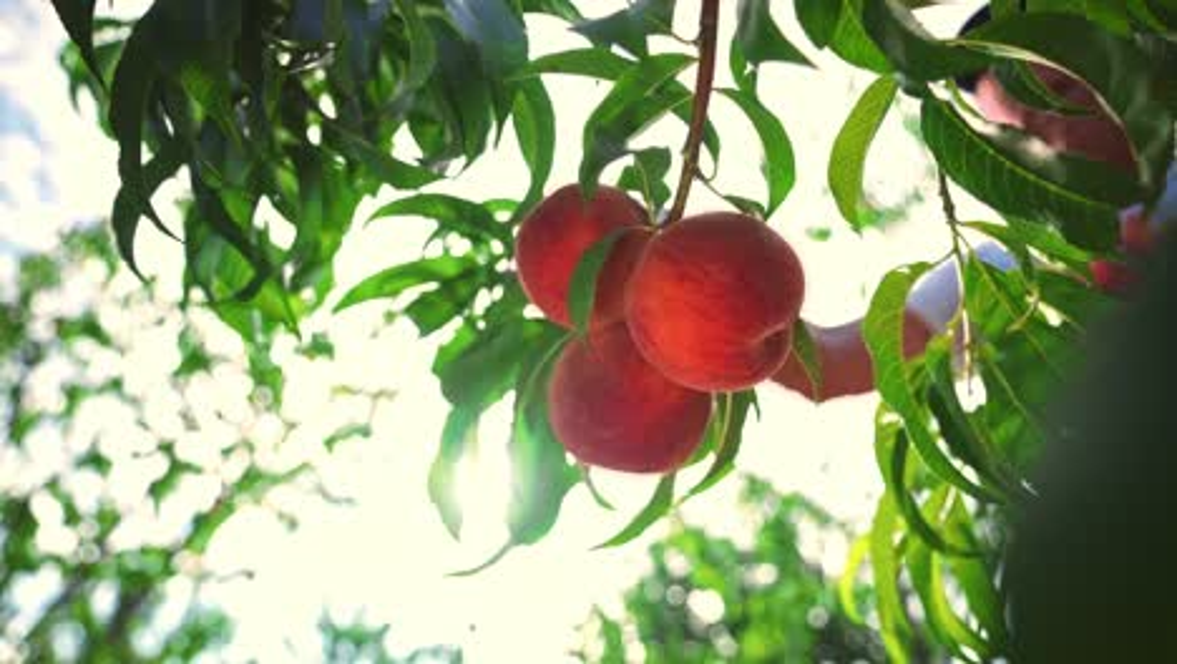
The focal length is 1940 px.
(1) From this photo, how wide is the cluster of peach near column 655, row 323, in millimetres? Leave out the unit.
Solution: 121
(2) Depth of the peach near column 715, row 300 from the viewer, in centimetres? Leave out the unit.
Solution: 82.1
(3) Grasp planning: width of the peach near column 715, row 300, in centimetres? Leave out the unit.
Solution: 7.1
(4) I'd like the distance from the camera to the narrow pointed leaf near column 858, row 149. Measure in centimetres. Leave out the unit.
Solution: 82.7
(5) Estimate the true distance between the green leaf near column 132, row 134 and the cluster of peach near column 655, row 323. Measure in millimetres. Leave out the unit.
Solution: 229
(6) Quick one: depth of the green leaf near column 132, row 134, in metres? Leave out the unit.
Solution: 0.793
